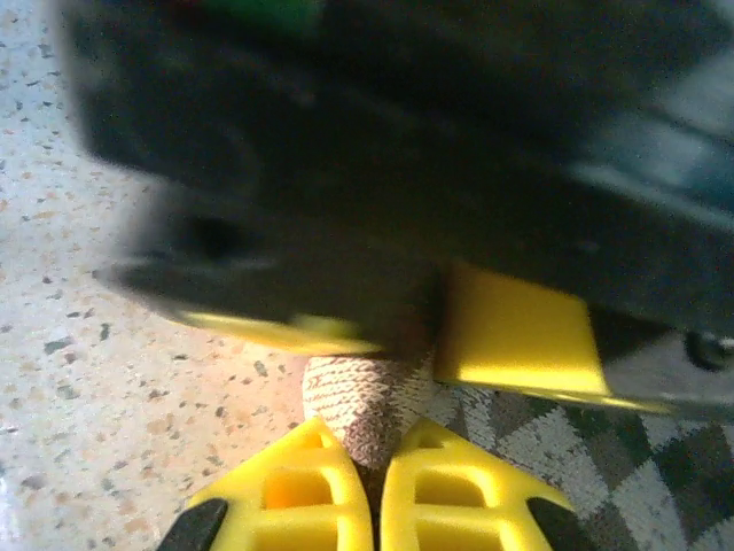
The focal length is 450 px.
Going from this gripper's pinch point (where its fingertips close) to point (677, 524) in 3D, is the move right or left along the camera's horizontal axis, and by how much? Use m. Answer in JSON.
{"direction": "right", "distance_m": 0.087}

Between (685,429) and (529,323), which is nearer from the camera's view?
(529,323)

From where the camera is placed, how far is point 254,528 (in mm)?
57

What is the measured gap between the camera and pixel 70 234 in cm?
11.3

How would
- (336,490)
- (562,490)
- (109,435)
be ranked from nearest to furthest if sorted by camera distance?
(336,490), (109,435), (562,490)

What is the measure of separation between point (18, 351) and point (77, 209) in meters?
0.038

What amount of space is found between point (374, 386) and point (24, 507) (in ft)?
0.261

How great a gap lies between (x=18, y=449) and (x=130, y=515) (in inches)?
1.10

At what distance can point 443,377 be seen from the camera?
89 millimetres

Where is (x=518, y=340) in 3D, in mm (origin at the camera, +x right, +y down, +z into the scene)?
(24, 10, 71)

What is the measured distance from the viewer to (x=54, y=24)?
0.131 meters

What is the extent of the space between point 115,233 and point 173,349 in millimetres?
35

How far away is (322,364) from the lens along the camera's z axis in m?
0.087

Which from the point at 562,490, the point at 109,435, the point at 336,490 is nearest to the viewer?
the point at 336,490

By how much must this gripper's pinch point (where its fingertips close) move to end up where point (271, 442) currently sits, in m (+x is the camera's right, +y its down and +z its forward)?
(-0.025, 0.005, 0.016)

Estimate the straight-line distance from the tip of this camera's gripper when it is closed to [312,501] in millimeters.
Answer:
23

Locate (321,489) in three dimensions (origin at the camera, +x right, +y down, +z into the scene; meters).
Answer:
(-0.008, 0.034, 0.072)

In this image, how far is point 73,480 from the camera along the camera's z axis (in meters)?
0.097

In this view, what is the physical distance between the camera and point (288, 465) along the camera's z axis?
0.072m

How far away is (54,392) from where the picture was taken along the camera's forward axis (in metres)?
0.102

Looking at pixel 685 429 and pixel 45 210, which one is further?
pixel 685 429

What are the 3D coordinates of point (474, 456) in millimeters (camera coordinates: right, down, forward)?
(17, 29, 74)

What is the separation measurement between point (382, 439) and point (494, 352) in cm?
2.5

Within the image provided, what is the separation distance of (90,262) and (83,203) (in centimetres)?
1.7

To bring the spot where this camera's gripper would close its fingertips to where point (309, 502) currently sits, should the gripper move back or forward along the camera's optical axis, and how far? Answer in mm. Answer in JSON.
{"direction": "back", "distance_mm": 20}

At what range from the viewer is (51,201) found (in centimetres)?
11.5
